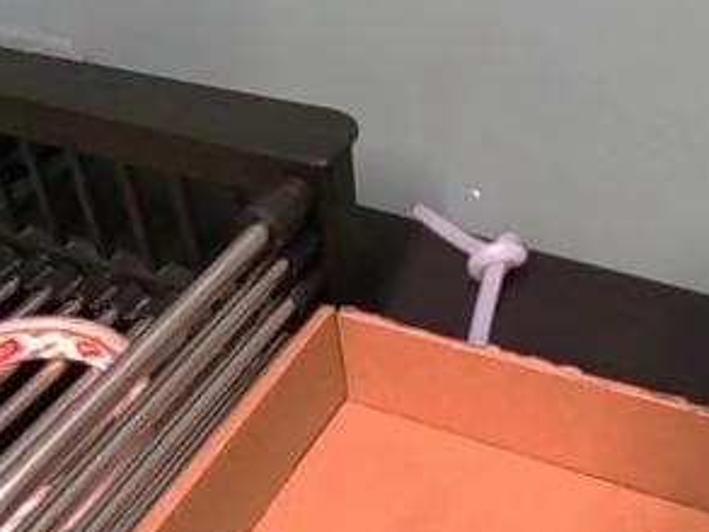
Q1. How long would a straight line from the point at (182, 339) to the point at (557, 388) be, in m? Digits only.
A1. 0.107

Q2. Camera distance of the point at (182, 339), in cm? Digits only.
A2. 26.2

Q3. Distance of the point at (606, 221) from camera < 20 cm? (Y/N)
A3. N

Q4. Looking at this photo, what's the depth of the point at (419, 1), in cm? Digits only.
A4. 35.8

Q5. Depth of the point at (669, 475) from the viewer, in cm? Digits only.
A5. 27.0

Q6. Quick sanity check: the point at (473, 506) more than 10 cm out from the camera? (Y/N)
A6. Y

